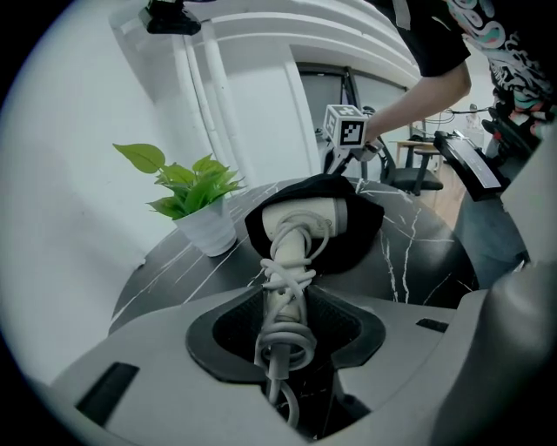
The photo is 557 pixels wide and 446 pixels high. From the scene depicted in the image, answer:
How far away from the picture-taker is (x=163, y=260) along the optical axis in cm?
27.4

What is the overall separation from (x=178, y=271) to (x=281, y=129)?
43.25 inches

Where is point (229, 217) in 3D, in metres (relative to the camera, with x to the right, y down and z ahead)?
(-0.098, -0.009, 0.239)

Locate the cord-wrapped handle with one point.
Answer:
(287, 287)

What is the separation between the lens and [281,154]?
99.3cm

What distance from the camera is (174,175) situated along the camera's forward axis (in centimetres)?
15.9

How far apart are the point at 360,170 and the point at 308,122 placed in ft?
3.721

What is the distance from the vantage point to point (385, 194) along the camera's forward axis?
26.5 centimetres

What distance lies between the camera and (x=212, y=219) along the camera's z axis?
0.654 ft

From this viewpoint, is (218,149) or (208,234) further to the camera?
(218,149)

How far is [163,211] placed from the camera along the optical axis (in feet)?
0.533

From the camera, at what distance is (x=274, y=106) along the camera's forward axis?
2.676 feet

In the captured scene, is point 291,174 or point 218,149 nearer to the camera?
point 218,149

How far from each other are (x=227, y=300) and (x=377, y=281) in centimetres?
14.8

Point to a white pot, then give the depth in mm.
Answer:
(207, 230), 201 mm

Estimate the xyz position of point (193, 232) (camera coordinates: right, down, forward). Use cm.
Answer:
(-14.4, 1.6, 19.3)

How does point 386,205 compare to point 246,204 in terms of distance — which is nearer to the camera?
point 386,205

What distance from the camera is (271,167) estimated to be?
100.3 centimetres

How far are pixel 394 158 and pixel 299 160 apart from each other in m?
1.464
